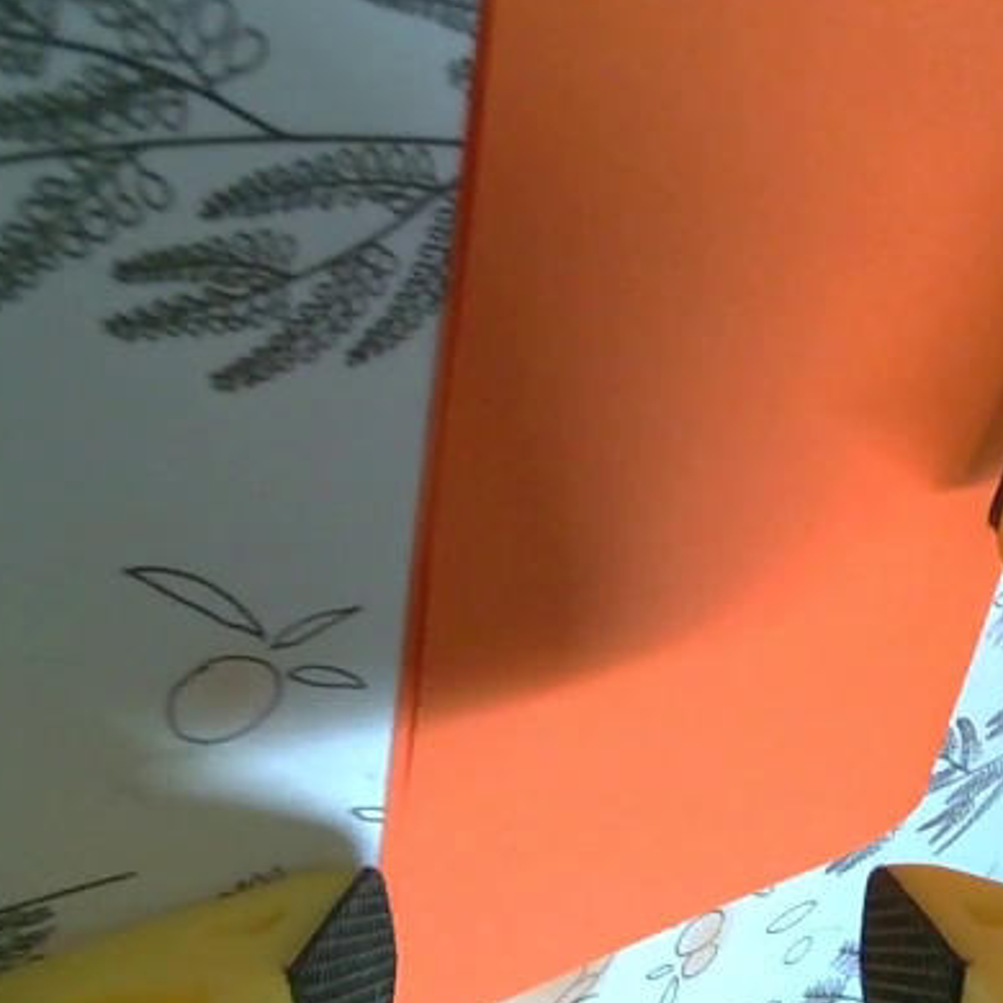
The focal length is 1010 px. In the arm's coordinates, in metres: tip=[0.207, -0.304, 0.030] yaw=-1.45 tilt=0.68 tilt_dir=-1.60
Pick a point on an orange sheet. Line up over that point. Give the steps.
Orange sheet: at (808, 181)
Where the gripper would land: (527, 811)
Gap right in the picture ≈ 0.033 m
Gap up in the picture ≈ 0.059 m
Picture right, in the arm's axes = (cos(yaw), sin(yaw)) = (cos(-1.45), sin(-1.45)) = (0.121, -0.993)
Picture up, in the arm's axes = (-sin(yaw), cos(yaw)) = (0.993, 0.121)
Move = gap right · picture right + gap up · picture up = 0.033 · (0.121, -0.993) + 0.059 · (0.993, 0.121) = (0.063, -0.026) m
Target = tip + move = (0.207, -0.304) + (0.063, -0.026) = (0.270, -0.330) m
Distance to move = √(0.063² + (-0.026)²) = 0.068 m
Lined up to begin with (within 0.02 m)? 0.068 ≥ 0.02, so no
